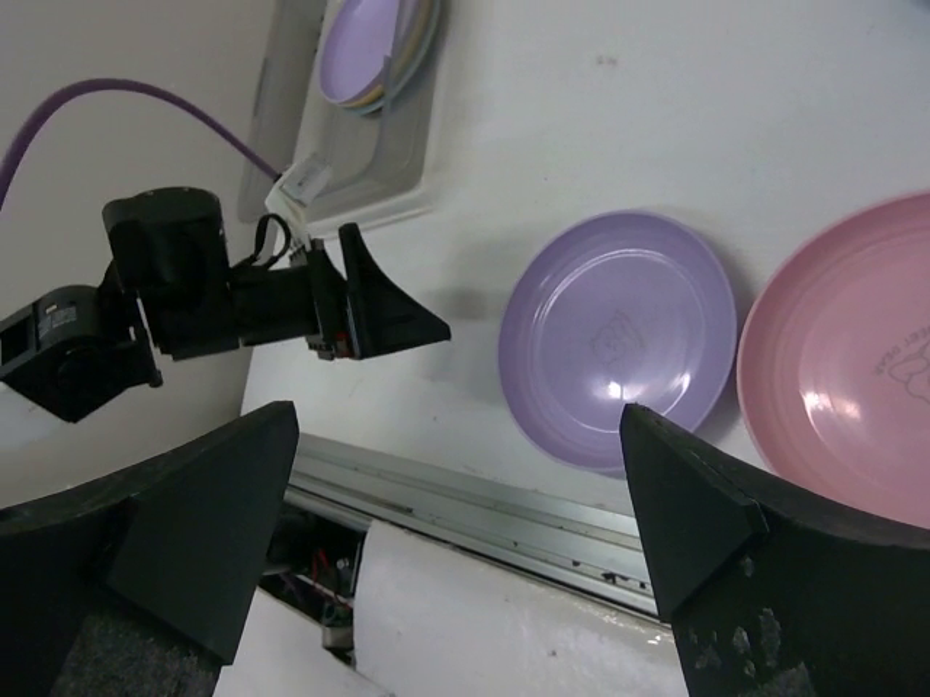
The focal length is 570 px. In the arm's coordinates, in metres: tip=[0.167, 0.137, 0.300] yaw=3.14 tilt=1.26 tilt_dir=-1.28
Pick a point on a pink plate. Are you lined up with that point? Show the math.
Pink plate: at (834, 347)
Going straight down, the gripper lands at: (781, 469)
Offset right in the image ≈ 0.039 m
Offset up in the image ≈ 0.070 m
Image right, in the arm's axes = (cos(yaw), sin(yaw)) = (cos(3.14), sin(3.14)) = (-1.000, 0.002)
Image up, in the arm's axes = (-sin(yaw), cos(yaw)) = (-0.002, -1.000)
Move = offset right × image right + offset up × image up = 0.039 × (-1.000, 0.002) + 0.070 × (-0.002, -1.000) = (-0.039, -0.070) m
New position = tip + move = (0.167, 0.137) + (-0.039, -0.070) = (0.128, 0.067) m
Distance to move = √((-0.039)² + (-0.070)²) = 0.080 m
Lined up (within 0.02 m)? 0.080 ≥ 0.02, so no
